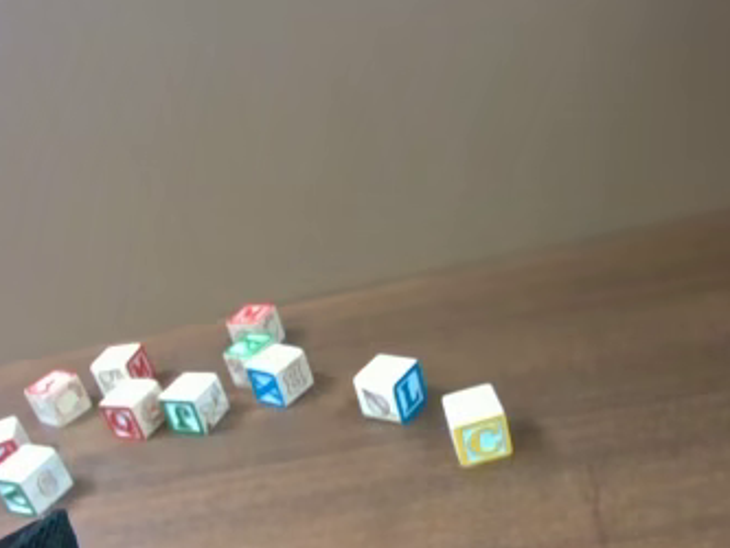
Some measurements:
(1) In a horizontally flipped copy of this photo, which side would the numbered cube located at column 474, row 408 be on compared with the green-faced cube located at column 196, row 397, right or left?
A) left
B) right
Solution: A)
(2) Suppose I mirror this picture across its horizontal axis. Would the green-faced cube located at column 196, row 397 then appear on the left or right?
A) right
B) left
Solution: B)
